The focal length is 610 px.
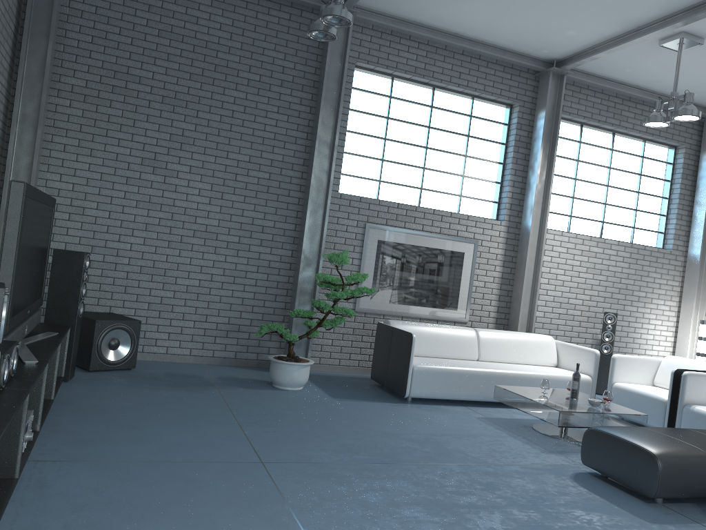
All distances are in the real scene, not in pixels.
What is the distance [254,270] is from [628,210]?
5.35 metres

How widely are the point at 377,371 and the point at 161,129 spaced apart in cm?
330

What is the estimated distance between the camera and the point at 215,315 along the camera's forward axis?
6.42 meters

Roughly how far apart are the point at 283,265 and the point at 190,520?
411 centimetres

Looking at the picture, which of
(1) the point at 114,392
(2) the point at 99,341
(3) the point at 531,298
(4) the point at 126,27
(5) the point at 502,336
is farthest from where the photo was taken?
(3) the point at 531,298

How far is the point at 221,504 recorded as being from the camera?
2.92 metres

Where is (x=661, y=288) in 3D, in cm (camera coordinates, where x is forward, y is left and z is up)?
(855, -432, -32)

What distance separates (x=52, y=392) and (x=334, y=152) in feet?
12.1

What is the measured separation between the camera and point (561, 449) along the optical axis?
4.77 metres

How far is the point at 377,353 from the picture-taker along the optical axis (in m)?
6.39

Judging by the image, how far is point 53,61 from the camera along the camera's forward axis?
580 centimetres

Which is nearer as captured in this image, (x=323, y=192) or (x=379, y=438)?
(x=379, y=438)

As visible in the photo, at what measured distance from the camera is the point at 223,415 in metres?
4.50

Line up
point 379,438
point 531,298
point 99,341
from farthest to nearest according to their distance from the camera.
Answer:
1. point 531,298
2. point 99,341
3. point 379,438

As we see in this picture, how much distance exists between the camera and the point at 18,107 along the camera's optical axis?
551 cm

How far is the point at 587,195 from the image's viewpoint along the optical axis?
8.28 meters

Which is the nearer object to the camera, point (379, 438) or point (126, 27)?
point (379, 438)

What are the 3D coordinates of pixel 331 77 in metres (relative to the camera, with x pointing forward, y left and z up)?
(6.54, 0.22, 2.00)

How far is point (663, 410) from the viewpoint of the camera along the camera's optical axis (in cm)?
564

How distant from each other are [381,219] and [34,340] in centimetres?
411

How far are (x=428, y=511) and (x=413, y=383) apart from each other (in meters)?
2.56

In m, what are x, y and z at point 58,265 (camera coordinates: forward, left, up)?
(4.85, 2.34, 0.00)

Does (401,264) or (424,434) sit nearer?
(424,434)
